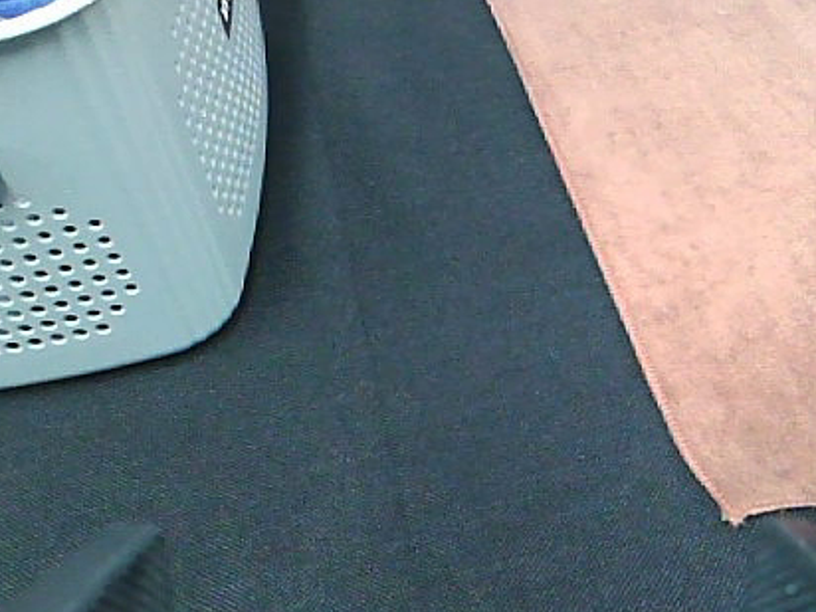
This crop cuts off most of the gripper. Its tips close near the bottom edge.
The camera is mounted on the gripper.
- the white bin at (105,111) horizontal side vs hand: left
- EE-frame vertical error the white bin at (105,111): up: 2 centimetres
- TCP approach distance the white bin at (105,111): 26 centimetres
